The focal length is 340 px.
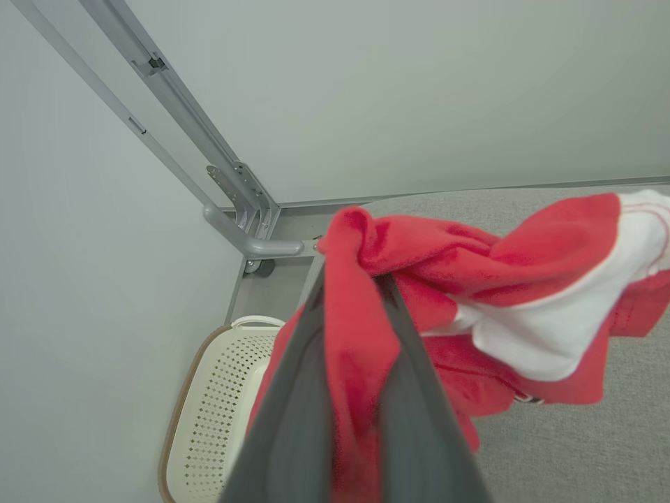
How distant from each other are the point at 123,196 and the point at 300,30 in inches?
14.55

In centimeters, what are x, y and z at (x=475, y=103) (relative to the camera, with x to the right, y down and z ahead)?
(22.4, -23.5, 52.5)

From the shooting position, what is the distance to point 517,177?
638 mm

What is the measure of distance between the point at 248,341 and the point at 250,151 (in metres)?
0.381

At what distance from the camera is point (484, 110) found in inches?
20.96

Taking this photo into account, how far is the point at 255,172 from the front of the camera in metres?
0.762

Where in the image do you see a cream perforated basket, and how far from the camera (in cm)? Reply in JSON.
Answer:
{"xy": [211, 391], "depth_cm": 62.7}

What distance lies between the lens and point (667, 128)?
48.7 centimetres

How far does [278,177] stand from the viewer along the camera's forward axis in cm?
76.1

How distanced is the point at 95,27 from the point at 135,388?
1.843ft

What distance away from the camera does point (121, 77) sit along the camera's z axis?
0.584 meters

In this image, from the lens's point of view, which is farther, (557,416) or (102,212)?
(102,212)

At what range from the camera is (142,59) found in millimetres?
547

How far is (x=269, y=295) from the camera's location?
2.594 feet

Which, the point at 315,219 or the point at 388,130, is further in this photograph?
the point at 315,219

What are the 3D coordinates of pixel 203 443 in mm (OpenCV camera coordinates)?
(-230, 337, 607)

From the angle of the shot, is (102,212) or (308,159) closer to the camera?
(102,212)

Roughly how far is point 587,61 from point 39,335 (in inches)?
31.46
